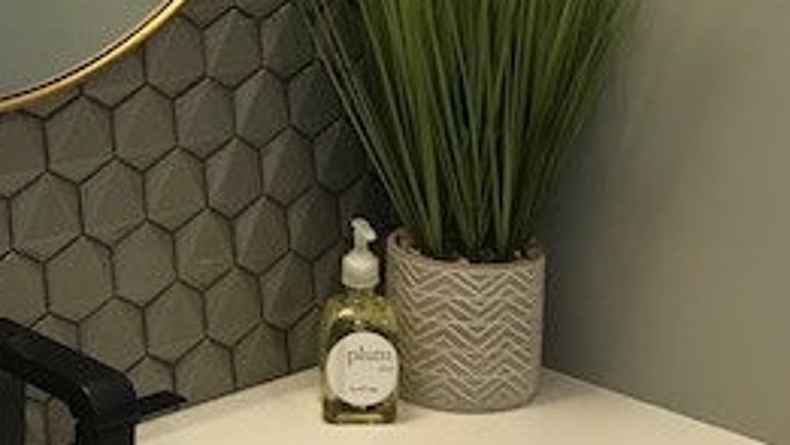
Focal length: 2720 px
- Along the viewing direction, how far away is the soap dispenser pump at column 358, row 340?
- Depth: 233.3 centimetres.
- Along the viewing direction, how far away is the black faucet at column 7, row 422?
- Depth: 213.9 centimetres.
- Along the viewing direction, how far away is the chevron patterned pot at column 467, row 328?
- Depth: 236.1 centimetres.
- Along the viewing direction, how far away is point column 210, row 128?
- Depth: 238.0 centimetres.
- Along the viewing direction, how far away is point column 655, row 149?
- Depth: 238.3 centimetres.
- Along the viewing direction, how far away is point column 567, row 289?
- Depth: 247.2 centimetres.
